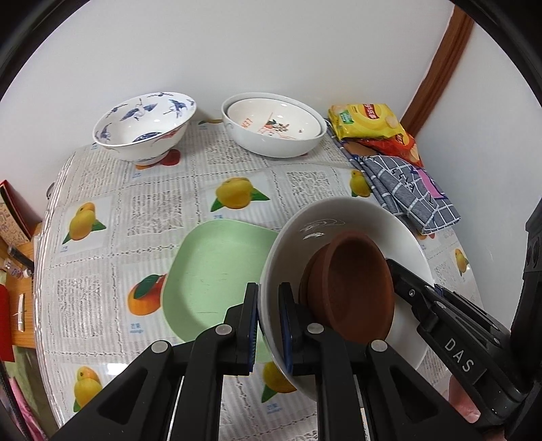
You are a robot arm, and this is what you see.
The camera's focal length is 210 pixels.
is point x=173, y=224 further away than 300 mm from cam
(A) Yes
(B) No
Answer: B
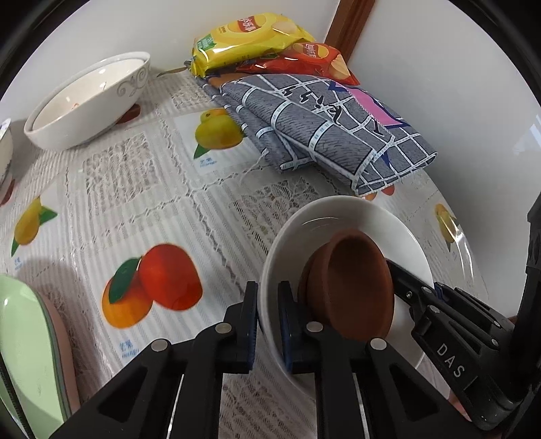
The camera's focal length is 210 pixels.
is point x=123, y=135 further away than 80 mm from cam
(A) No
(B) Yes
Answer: B
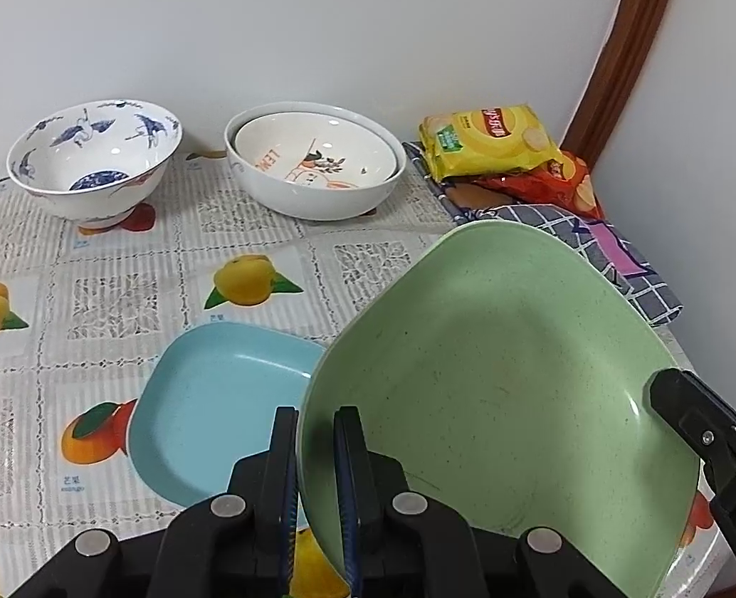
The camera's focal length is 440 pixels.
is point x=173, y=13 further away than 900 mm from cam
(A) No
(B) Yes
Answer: A
